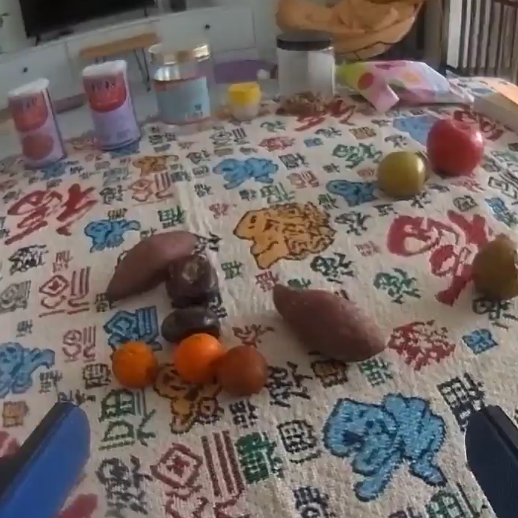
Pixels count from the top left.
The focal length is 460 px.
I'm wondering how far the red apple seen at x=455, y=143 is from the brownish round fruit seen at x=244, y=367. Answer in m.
They're about 0.355 m apart.

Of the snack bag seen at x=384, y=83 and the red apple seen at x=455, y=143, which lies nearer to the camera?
Closer: the red apple

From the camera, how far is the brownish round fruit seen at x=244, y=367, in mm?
Roughly 282 mm.

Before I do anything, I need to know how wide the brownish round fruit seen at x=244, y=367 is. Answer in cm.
About 3.2 cm across.

